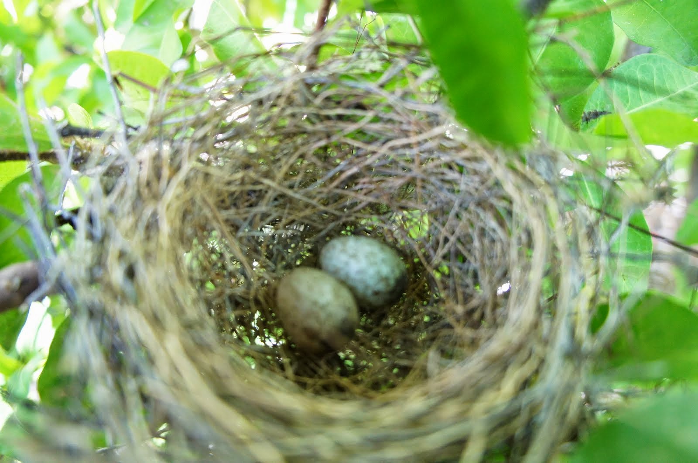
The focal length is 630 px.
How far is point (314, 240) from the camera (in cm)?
19.8
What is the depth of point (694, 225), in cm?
15.3
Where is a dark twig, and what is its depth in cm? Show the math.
Pixel: (28, 134)
Opposite edges: (17, 54), (43, 209)
Apparent size = √((43 - 17)² + (209 - 54)²) = 157 px
Real size ≈ 3.4 cm
Depth = focal length · real size / apparent size = 630 · 3.4 / 157 = 13.6 cm
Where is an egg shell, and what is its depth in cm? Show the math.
Pixel: (366, 269)
Opposite edges: (325, 244), (403, 292)
Apparent size = √((403 - 325)² + (292 - 244)²) = 92 px
Real size ≈ 2.7 cm
Depth = focal length · real size / apparent size = 630 · 2.7 / 92 = 18.5 cm
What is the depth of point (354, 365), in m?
0.176
